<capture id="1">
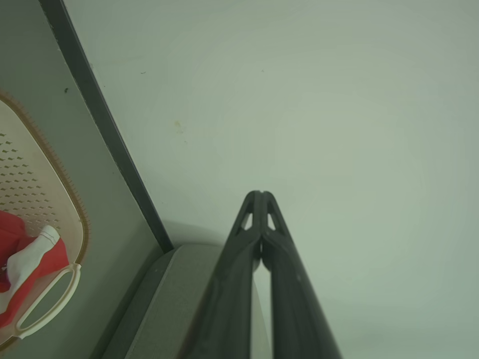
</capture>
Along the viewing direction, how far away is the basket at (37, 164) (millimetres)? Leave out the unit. 342
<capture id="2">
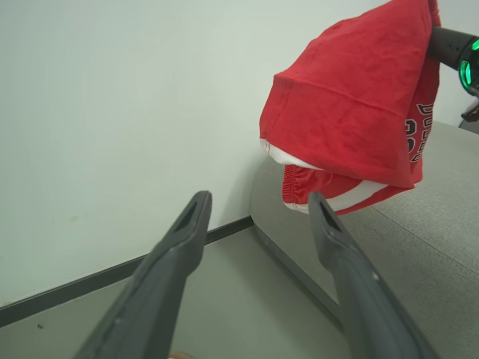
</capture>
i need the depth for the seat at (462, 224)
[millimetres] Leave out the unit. 351
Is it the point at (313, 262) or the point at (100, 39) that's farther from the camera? point at (313, 262)
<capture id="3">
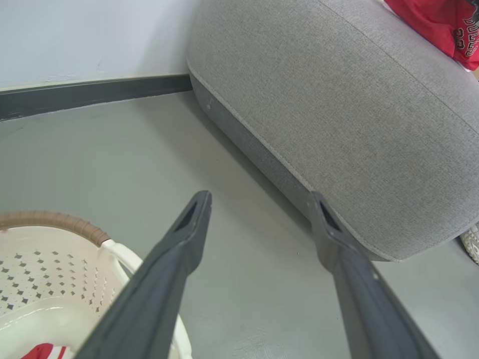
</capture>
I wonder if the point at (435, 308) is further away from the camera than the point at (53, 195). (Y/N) Y
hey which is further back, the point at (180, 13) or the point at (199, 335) point at (180, 13)
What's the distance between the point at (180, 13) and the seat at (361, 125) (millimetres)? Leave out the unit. 388
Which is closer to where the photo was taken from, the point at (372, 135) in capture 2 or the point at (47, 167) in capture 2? point at (372, 135) in capture 2
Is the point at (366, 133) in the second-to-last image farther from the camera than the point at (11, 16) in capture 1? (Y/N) N
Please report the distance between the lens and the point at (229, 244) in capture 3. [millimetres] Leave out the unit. 418
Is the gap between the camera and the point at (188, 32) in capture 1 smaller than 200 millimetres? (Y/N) N
